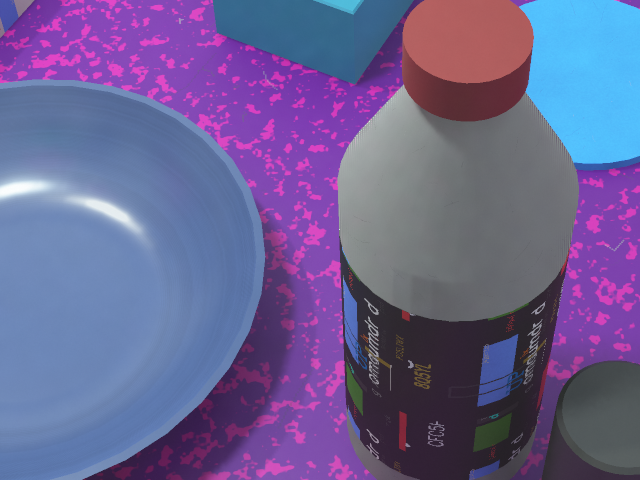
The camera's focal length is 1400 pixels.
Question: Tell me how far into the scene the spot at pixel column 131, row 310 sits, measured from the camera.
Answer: 0.492 meters.

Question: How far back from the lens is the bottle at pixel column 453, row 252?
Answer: 0.344 meters.

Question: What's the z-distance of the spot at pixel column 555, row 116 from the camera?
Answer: 0.538 meters.

